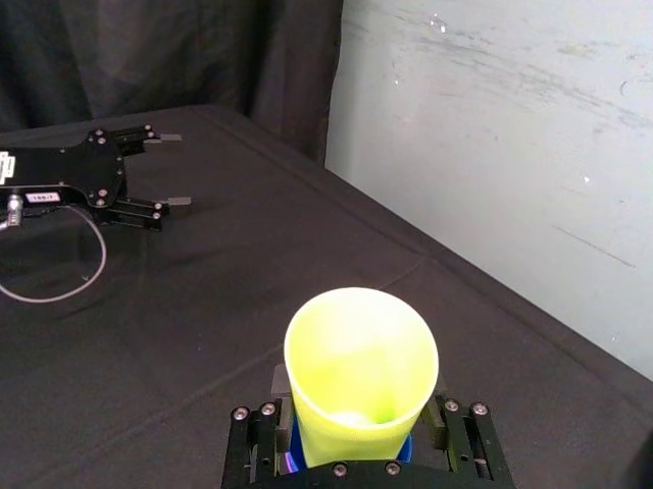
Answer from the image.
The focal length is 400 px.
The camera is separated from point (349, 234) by forty-nine centimetres.
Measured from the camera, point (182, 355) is thirty-four centimetres away.
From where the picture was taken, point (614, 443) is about thirty-one centimetres away.
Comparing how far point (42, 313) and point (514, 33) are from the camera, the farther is point (514, 33).
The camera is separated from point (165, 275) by forty-one centimetres.
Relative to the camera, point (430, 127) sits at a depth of seventy-seven centimetres.
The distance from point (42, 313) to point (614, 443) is forty-nine centimetres.
